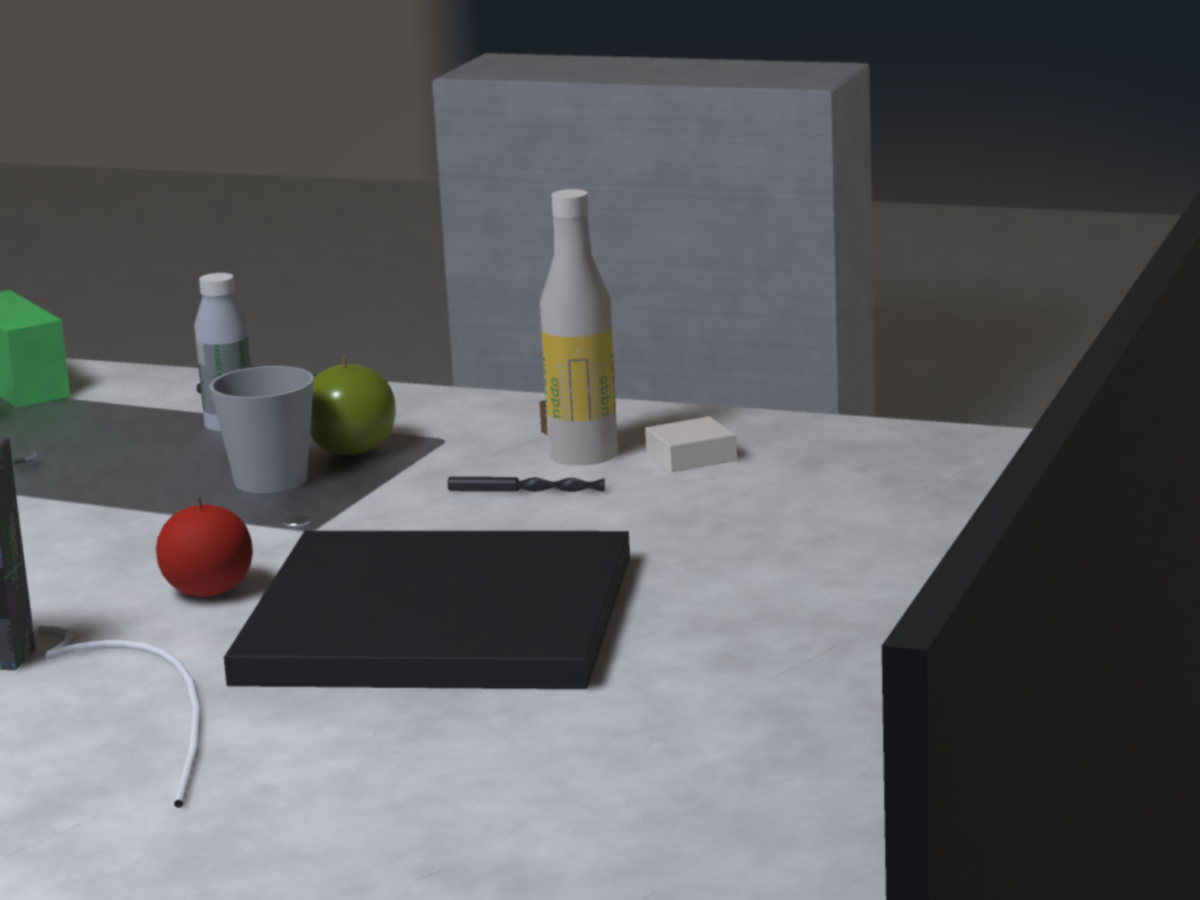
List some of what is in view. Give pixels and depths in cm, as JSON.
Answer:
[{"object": "bottle", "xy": [219, 338], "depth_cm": 247.5}]

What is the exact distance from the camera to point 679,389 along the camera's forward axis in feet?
14.95

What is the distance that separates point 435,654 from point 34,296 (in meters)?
4.67

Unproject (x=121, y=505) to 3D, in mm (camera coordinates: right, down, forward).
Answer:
(-402, 47, 2331)

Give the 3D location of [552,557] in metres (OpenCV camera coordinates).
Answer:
(-0.036, 0.082, 2.107)

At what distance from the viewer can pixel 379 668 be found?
194.6 centimetres

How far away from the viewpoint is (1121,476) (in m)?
1.59

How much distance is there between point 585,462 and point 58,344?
0.56 m

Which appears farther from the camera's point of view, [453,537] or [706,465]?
[706,465]

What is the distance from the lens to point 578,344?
7.665 feet

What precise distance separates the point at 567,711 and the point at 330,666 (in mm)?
177

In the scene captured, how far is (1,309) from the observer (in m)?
2.64

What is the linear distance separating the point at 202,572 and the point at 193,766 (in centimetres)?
28.4

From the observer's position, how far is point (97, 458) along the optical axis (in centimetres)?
244.9

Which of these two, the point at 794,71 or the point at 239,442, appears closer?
the point at 239,442

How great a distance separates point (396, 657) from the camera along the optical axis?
76.45 inches

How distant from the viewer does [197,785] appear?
5.964 ft

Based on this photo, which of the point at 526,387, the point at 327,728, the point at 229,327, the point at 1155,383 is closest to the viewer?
the point at 1155,383
